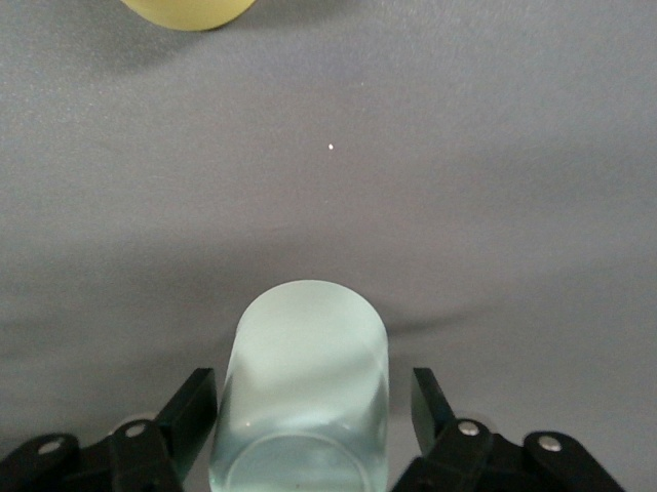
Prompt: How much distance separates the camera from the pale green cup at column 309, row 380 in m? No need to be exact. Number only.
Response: 0.12

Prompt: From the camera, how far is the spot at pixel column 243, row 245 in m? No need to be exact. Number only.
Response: 0.19

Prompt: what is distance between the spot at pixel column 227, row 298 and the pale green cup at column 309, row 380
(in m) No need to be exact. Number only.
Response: 0.09

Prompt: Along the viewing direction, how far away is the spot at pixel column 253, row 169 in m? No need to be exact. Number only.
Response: 0.18

